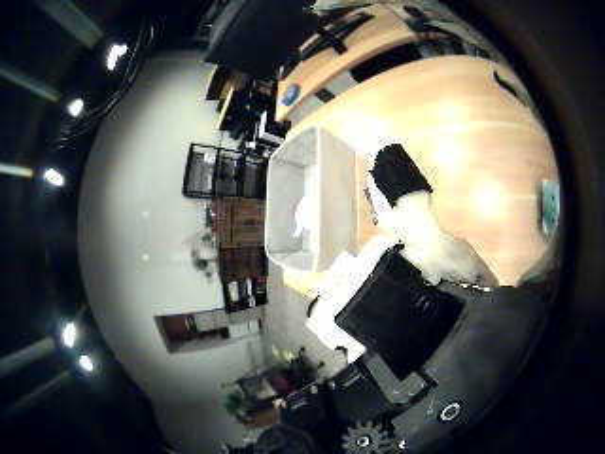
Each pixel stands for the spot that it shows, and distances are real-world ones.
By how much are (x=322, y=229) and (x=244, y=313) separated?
3.003 metres

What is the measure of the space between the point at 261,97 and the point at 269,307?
154.01 inches

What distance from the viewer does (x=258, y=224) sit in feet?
7.833

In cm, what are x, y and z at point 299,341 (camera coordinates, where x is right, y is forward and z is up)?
(-3.9, 176.3, -177.5)

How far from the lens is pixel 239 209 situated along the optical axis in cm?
218.9

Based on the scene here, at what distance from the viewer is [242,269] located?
229.4 cm

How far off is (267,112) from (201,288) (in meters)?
3.164

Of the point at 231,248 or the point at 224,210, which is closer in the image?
the point at 224,210

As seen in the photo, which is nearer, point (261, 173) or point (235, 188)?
point (235, 188)

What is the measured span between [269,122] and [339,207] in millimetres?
2339

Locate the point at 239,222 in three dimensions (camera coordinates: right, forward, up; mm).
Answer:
(-1015, 2187, 21)

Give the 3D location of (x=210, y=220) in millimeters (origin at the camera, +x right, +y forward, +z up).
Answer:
(-1481, 2074, 51)

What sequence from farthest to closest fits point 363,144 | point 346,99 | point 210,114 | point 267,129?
1. point 210,114
2. point 267,129
3. point 346,99
4. point 363,144

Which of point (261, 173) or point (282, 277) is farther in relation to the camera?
point (261, 173)

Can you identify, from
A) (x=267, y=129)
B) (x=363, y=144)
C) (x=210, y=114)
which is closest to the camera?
(x=363, y=144)

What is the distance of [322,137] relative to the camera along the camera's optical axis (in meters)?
0.285

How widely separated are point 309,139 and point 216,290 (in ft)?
9.038

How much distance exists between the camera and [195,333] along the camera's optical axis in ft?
6.292

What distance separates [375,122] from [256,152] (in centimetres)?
261.9

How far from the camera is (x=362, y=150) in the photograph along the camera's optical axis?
1.206 feet

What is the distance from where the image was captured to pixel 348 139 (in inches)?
15.76

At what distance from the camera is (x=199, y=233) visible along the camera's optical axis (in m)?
2.045

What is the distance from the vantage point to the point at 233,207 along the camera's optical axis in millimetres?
2133
